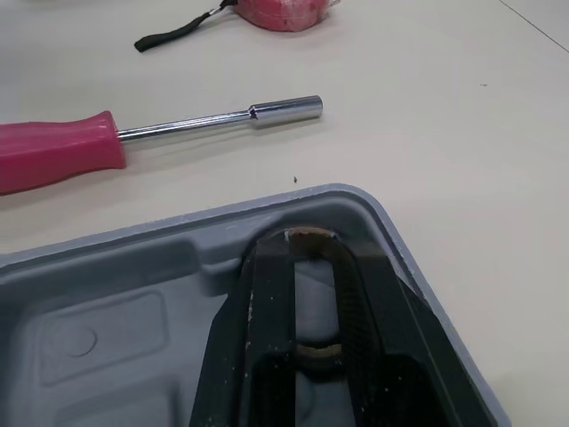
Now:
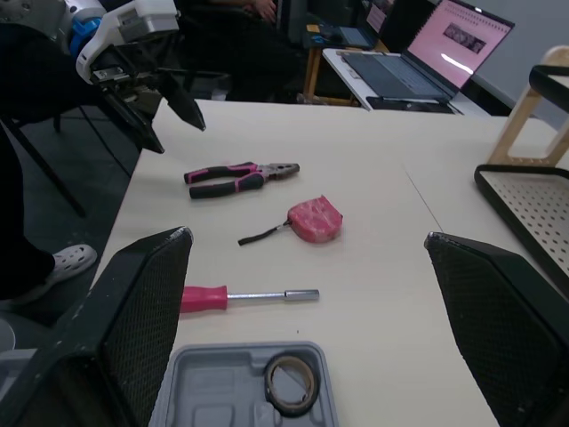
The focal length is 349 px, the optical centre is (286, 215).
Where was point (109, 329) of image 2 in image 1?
on the gripper
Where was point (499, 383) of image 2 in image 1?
on the gripper
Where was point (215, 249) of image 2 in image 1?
[86, 64]
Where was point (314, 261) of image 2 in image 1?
[293, 59]
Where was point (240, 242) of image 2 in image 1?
[140, 45]
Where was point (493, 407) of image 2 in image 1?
on the gripper
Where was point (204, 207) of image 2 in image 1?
[52, 2]
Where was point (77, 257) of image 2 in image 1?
out of view
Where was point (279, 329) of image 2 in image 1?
[254, 183]
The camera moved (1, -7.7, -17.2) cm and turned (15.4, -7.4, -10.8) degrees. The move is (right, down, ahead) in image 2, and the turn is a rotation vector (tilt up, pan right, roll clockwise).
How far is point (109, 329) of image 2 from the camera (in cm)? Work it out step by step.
Match in image 1: it moves with the camera, so can't triangulate
Depth by eye ≈ 5.7 cm
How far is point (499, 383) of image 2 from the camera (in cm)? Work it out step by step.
Match in image 1: it moves with the camera, so can't triangulate
Depth by eye ≈ 7.2 cm
